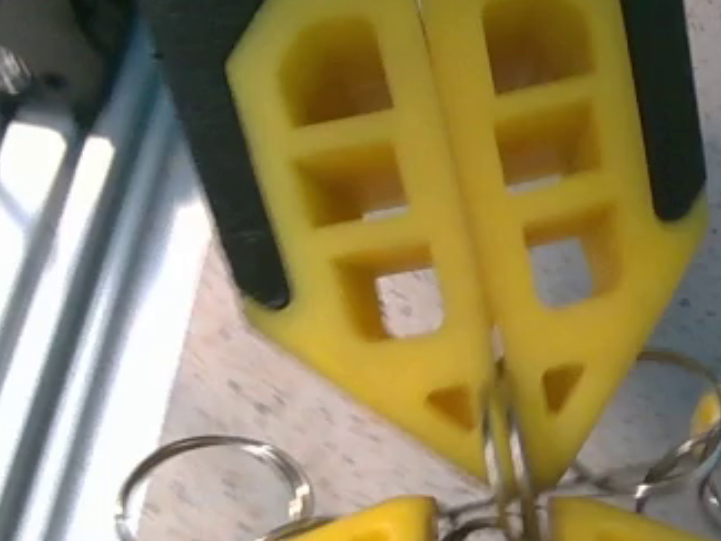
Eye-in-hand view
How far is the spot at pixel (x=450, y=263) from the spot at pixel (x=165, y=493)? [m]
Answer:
0.240 metres.
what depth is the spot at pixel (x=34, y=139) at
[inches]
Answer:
14.2 inches.
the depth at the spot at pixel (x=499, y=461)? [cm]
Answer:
9.6 centimetres.
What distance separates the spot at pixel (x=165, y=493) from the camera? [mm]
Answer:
308 millimetres.
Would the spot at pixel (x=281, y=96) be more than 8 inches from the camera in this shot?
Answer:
No.
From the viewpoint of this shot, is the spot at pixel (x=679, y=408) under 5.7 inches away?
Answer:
No.
